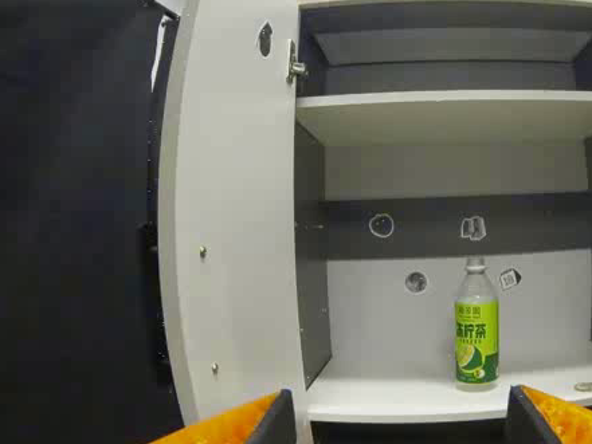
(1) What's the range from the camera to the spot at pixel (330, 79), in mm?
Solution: Maybe 754 millimetres.
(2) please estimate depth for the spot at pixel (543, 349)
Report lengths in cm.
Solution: About 64.2 centimetres from the camera.
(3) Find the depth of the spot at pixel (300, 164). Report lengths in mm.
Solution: It's 578 millimetres away.
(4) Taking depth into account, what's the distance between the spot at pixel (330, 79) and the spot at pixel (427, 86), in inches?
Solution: My estimate is 7.1 inches.
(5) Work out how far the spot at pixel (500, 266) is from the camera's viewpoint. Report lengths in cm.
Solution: Its depth is about 66.4 centimetres.
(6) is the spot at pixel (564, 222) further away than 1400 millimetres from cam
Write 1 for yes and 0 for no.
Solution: 0
